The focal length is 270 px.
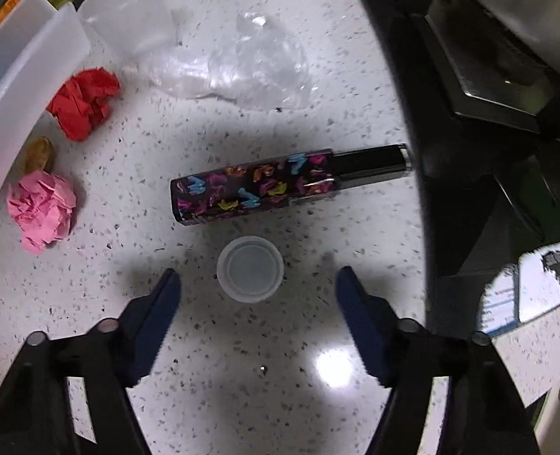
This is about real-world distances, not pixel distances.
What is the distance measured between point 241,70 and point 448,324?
0.602ft

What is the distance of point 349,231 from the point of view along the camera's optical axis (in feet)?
0.467

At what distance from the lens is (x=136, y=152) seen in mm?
151

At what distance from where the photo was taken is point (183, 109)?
6.15 inches

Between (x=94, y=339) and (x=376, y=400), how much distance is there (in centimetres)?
14.4

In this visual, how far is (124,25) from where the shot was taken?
110mm

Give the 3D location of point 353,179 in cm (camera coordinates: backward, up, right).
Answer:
(-12.9, 2.3, 3.7)

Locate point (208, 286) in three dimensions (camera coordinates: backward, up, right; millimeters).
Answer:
(-137, -32, -38)

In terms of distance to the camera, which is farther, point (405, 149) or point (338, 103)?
point (338, 103)

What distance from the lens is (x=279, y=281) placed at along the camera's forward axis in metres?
0.133

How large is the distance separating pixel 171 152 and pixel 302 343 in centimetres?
13.3

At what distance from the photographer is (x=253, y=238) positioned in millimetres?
137

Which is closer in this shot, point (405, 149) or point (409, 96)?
point (405, 149)

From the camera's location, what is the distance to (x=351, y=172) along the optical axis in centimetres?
12.9

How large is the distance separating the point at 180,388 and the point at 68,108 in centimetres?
18.7

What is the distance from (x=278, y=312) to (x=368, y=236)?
0.204 ft

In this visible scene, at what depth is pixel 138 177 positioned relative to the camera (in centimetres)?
14.8

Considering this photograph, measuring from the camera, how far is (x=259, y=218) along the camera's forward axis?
144mm

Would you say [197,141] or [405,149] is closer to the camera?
[405,149]

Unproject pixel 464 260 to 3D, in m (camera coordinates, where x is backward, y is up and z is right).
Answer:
(-0.132, -0.022, 0.110)

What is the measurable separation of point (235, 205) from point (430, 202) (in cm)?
11.1
